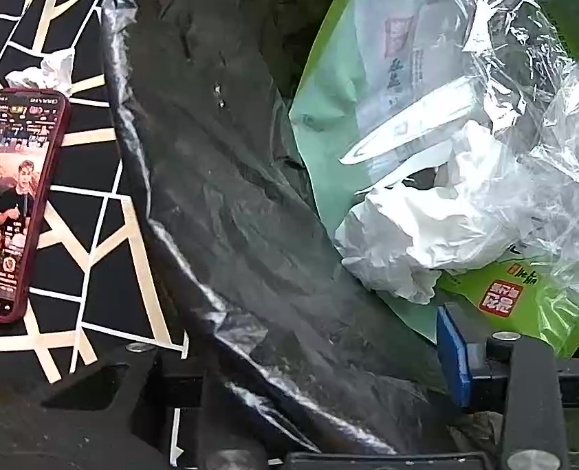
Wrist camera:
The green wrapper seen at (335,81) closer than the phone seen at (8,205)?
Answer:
yes
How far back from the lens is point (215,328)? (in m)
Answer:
~0.072 metres
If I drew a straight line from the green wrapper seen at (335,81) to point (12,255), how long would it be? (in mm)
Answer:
~251 millimetres
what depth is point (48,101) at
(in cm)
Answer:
~34.5 centimetres
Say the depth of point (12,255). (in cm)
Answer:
~31.7 centimetres
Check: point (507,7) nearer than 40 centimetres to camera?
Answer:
yes
